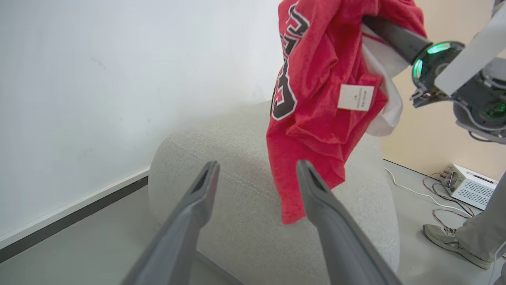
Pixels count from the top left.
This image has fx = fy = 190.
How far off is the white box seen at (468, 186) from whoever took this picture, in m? roughly 1.159 m
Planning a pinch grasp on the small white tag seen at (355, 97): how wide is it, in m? roughly 0.033 m
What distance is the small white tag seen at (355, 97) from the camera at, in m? roughly 0.195 m
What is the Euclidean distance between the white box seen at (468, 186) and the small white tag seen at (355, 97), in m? roughly 1.615 m
